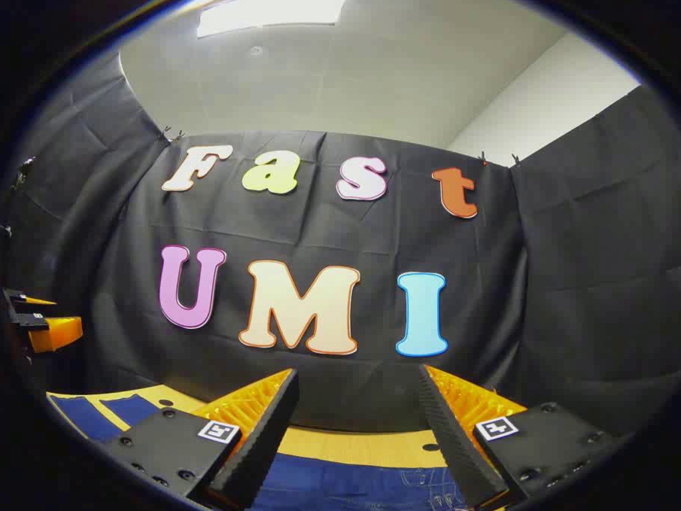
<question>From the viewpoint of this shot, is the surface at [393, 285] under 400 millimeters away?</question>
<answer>No.</answer>
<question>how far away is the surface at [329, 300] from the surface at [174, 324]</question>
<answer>54.5 centimeters.</answer>
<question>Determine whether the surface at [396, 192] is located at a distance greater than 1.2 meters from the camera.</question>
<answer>No.</answer>
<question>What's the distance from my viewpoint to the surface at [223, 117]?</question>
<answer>189.9 centimeters.</answer>
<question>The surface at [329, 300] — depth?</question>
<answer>67.3 centimeters.</answer>
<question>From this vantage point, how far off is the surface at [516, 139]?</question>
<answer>97.2 centimeters.</answer>
